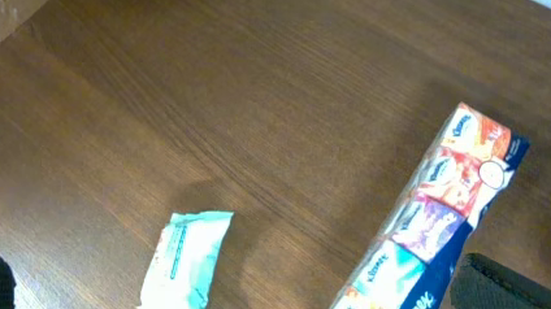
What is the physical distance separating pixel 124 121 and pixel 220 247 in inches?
7.54

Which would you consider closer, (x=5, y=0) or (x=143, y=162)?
(x=143, y=162)

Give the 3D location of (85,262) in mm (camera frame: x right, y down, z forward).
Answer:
(-200, 114, 438)

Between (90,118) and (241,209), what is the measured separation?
218 millimetres

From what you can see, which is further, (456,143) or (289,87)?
(289,87)

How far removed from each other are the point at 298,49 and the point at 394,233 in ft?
0.833

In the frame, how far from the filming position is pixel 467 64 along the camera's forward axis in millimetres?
513

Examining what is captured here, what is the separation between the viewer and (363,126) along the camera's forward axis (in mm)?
487

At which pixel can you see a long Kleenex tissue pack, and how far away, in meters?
(424, 240), 0.381 meters

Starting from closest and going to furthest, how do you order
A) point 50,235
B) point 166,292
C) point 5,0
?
1. point 166,292
2. point 50,235
3. point 5,0

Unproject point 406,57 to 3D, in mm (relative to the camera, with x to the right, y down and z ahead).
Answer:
(158, -118, 518)

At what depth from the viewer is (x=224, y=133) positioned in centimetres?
48.7

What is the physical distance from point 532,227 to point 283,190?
9.98 inches

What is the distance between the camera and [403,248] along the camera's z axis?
38.1cm

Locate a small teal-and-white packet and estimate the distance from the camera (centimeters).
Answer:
(186, 274), 39.1 centimeters

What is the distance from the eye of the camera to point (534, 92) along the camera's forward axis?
498 mm

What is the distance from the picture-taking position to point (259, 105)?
499 millimetres

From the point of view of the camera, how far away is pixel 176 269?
39.1 cm

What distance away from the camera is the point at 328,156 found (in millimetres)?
475
